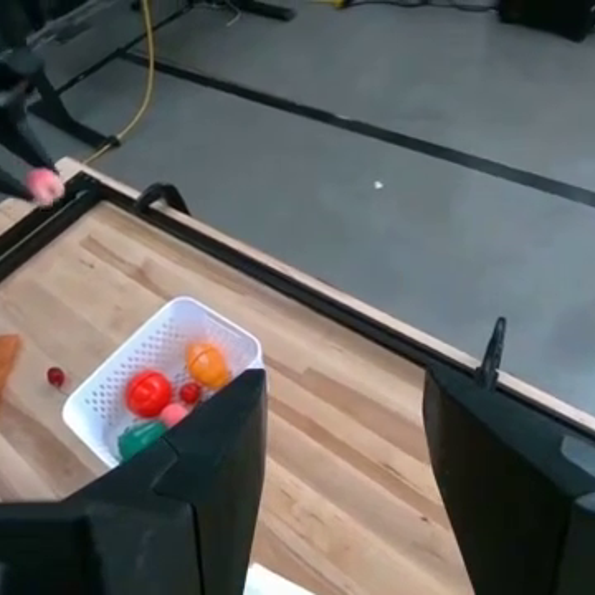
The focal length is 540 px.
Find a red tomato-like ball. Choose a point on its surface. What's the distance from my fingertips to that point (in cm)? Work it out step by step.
Where the fingertips would meet: at (354, 391), depth ≈ 10.9 cm
Red tomato-like ball: at (149, 389), depth ≈ 61.7 cm
Forward = object depth − fingertip depth = 61.7 − 10.9 = 50.8 cm
Right of the fingertips ≈ -18.6 cm
Down from the fingertips ≈ 8.5 cm
Straight-line distance = √(forward² + right² + down²) = √(50.8² + (-18.6)² + 8.5²) = 54.8 cm
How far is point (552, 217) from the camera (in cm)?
191.6
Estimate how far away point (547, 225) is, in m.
1.892
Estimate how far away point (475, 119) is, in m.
2.324
